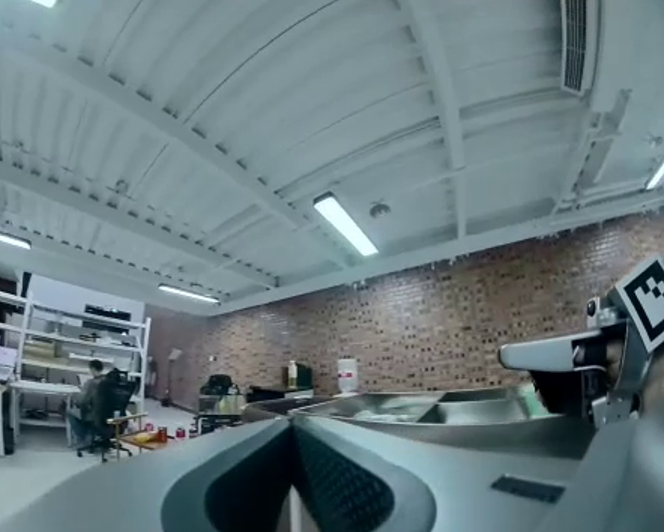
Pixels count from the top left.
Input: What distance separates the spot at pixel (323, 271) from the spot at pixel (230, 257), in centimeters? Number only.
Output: 189.3
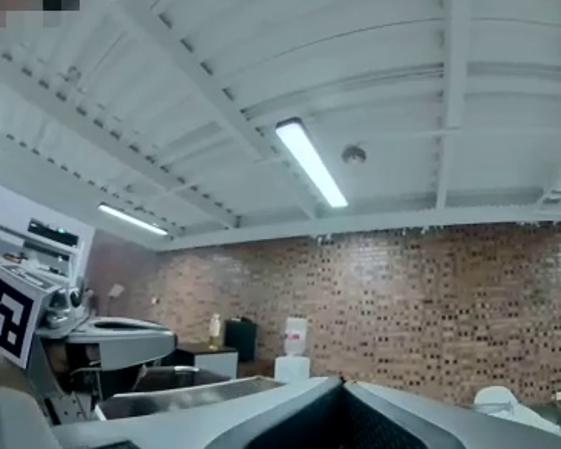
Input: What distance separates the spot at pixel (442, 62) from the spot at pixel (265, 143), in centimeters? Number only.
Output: 204.5
